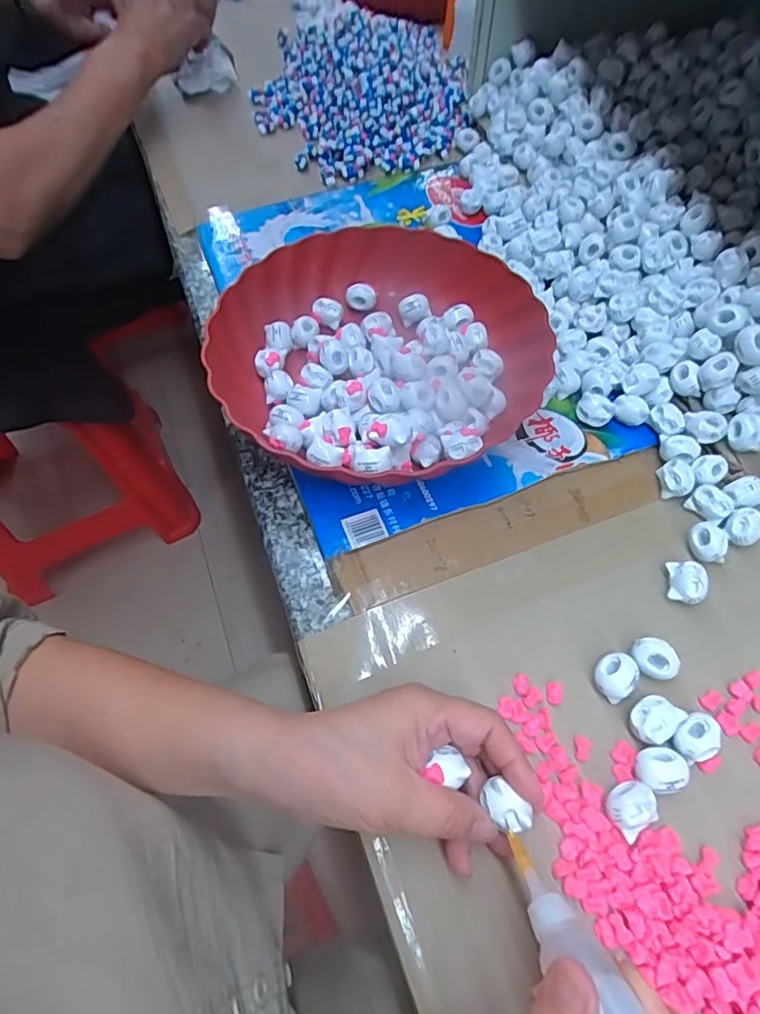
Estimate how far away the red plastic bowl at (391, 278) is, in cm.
42.8
